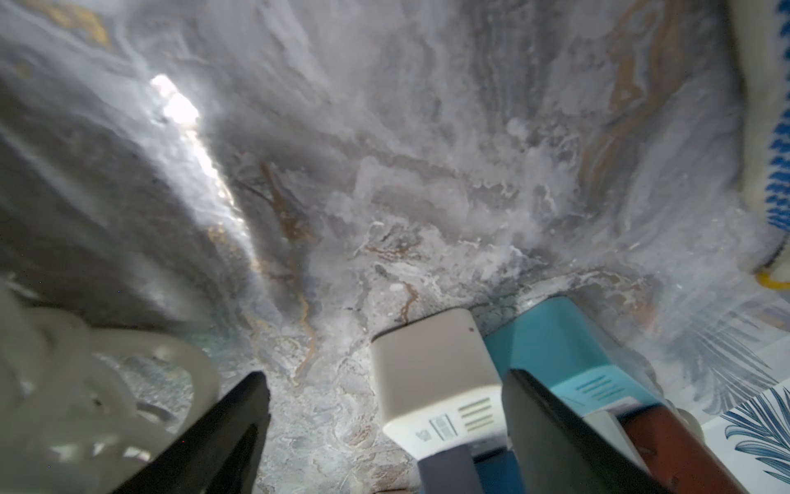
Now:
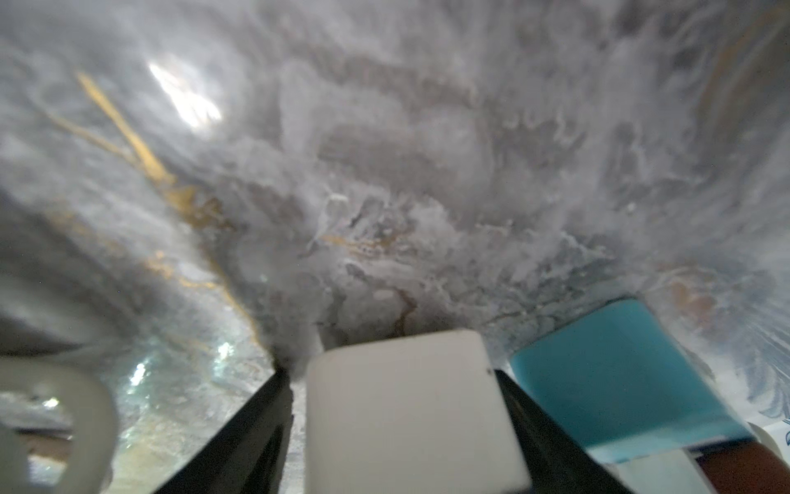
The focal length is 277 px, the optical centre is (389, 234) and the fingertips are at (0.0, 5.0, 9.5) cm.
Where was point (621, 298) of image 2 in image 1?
[557, 294]
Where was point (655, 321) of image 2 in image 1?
[579, 309]
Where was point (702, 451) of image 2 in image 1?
[624, 416]
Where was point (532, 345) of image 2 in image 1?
[498, 330]
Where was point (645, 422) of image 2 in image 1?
[565, 377]
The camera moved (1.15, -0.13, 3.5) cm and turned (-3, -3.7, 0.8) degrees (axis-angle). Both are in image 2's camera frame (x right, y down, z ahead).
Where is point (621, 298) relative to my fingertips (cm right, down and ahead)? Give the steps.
In image 1: (557, 294)
Lens distortion: small
With the camera's turn undone = (557, 294) rotated by (3, 3.7, -0.8) degrees = (581, 279)
Disparity in x = 581 - 621 = -40 px
Pixels from centre = 581 - 389 = 192 px
Depth = (focal length · move right - pixels from centre · move ahead) / disparity = (277 · 1.15 - 192 · 3.5) / (-40) = (318.55 - 672) / (-40) = -353.45 / (-40) = 8.8 cm
Right of the camera = (x - centre x) · depth / focal length = (621 - 389) · 8.8 / 277 = 7.4 cm
Down from the camera = (y - centre y) · depth / focal length = (298 - 234) · 8.8 / 277 = 2.0 cm
From the fingertips = (right, down, depth) - fingertips = (7.4, 2.0, 8.8) - (0.0, 5.0, 9.5) = (7.4, -3.0, -0.7) cm
Between the fingers? no
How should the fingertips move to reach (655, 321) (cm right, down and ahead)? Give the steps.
In image 1: (579, 309)
Lens distortion: small
With the camera's turn undone = (579, 309) rotated by (3, 3.7, -0.8) degrees = (605, 294)
Disparity in x = 605 - 655 = -50 px
Pixels from centre = 605 - 389 = 216 px
Depth = (focal length · move right - pixels from centre · move ahead) / disparity = (277 · 1.15 - 216 · 3.5) / (-50) = (318.55 - 756) / (-50) = -437.45 / (-50) = 8.7 cm
Right of the camera = (x - centre x) · depth / focal length = (655 - 389) · 8.7 / 277 = 8.4 cm
Down from the camera = (y - centre y) · depth / focal length = (321 - 234) · 8.7 / 277 = 2.7 cm
From the fingertips = (right, down, depth) - fingertips = (8.4, 2.7, 8.7) - (0.0, 5.0, 9.5) = (8.4, -2.3, -0.8) cm
Between the fingers? no
